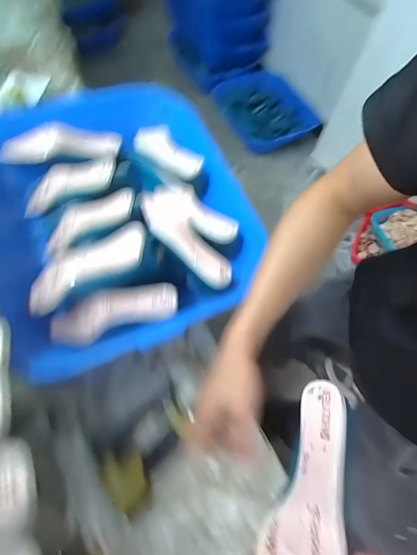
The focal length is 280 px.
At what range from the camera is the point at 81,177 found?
1.973 ft

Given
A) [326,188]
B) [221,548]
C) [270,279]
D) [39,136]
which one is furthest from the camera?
[39,136]

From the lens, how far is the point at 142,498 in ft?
1.523

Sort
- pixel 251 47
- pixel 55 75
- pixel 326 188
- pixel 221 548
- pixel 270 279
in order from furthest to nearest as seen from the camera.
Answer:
pixel 251 47
pixel 55 75
pixel 221 548
pixel 270 279
pixel 326 188

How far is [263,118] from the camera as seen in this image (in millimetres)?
1608

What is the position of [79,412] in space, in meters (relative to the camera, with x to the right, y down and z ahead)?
(-0.245, 0.257, 0.534)

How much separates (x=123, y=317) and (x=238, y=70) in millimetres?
1765

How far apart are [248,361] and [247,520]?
344 mm

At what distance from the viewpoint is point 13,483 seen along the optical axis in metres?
0.215

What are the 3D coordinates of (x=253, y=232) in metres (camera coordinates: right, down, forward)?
(0.092, -0.092, 0.570)

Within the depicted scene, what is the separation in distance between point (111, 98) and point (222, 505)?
870 millimetres

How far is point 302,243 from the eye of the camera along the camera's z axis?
0.354 m

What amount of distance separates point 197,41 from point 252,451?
6.697 ft

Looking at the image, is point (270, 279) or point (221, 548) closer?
point (270, 279)

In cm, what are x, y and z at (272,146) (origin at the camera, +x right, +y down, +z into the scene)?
(36.2, -74.7, 159.1)

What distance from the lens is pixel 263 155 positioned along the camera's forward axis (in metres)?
1.608

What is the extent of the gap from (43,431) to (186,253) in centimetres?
40.4

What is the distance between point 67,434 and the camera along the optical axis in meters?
0.507

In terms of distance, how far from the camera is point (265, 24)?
152.0 cm

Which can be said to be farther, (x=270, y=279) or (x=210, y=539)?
(x=210, y=539)

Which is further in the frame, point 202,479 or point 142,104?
point 142,104

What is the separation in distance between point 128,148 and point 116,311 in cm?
44.4

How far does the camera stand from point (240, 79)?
1.666 metres
